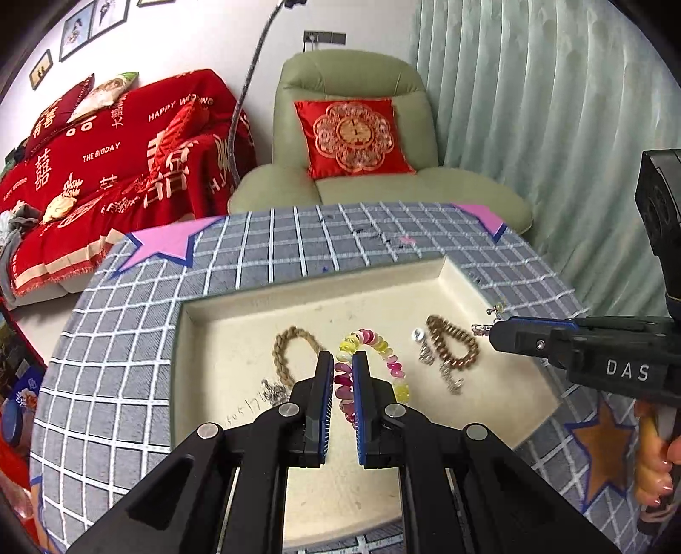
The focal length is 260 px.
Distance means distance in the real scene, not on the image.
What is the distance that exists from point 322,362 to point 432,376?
5.32 inches

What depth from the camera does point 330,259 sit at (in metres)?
0.324

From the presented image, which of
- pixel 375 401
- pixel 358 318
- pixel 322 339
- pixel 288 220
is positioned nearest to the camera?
pixel 375 401

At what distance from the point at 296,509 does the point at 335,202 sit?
2.351 feet

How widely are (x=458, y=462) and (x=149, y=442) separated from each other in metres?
0.218

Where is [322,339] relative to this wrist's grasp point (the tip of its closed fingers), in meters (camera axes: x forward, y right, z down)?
(0.101, -0.019, 0.007)

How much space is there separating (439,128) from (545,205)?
726 millimetres

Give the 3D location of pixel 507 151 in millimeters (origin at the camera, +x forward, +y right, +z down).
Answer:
(795, 658, -564)

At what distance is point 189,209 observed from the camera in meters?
0.712

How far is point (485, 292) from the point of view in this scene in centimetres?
29.6

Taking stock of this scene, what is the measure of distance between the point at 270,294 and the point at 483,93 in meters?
1.205

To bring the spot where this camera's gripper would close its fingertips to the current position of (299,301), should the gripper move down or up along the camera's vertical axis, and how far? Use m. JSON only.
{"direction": "up", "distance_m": 0.025}

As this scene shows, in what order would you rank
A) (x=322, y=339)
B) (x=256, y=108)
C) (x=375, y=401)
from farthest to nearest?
(x=256, y=108), (x=322, y=339), (x=375, y=401)

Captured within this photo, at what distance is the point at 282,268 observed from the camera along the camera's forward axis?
1.002 ft

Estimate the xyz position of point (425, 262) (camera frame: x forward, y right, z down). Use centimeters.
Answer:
(28.1, 9.0, -3.3)

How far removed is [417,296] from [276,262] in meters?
0.172

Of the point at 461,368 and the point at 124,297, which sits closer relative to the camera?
the point at 461,368

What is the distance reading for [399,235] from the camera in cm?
37.7

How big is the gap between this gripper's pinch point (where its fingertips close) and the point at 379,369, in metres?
0.084

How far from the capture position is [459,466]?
0.195 feet

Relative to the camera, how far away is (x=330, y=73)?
868mm

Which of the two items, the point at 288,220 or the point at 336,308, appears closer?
the point at 336,308

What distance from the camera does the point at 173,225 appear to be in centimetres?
38.3

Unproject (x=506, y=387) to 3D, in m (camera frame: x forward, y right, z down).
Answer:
(0.198, 0.150, 0.088)

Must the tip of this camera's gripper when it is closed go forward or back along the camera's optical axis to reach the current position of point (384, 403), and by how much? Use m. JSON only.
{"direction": "back", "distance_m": 0.045}

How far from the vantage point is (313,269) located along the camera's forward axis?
307 millimetres

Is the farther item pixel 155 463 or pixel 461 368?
pixel 461 368
